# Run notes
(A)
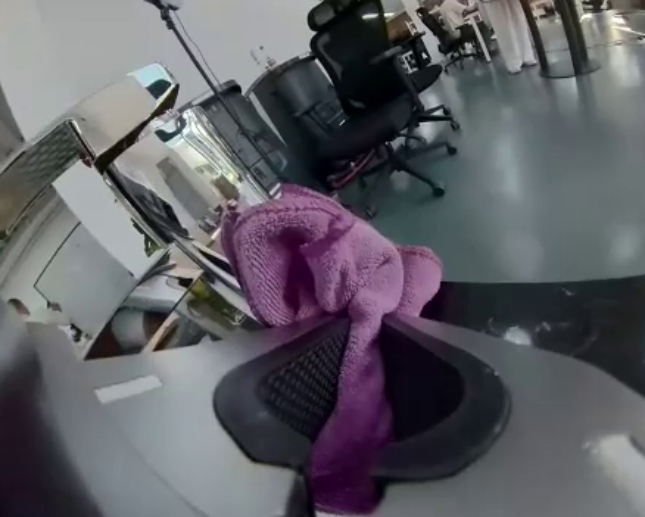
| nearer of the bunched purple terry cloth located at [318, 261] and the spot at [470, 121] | the bunched purple terry cloth located at [318, 261] |
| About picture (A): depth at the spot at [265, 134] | 108.8 cm |
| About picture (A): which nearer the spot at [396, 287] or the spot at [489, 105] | the spot at [396, 287] |
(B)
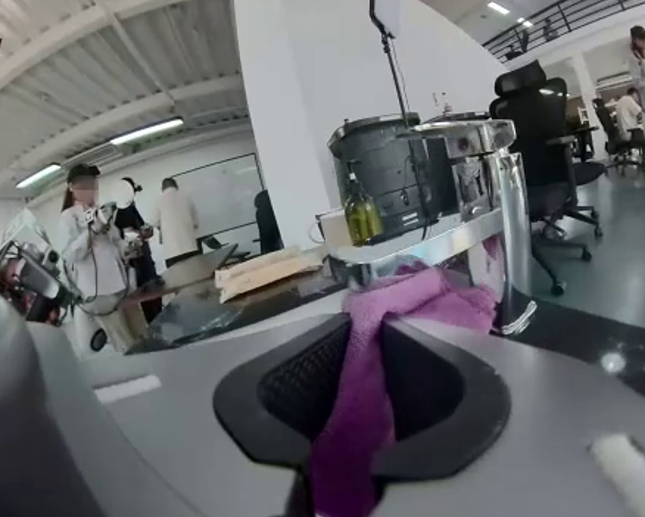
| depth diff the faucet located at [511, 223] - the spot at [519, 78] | -55.4 cm |
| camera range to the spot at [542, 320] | 14.4 cm |
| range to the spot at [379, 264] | 10.8 cm |
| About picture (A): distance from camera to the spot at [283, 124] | 146.2 cm |
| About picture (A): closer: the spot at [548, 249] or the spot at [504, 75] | the spot at [548, 249] |
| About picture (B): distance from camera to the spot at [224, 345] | 8.3 cm |
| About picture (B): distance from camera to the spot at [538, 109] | 65.0 cm |
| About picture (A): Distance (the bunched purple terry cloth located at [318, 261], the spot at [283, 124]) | 169.9 cm |
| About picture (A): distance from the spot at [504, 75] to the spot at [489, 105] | 74.5 cm |
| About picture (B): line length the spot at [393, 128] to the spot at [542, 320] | 121.1 cm |
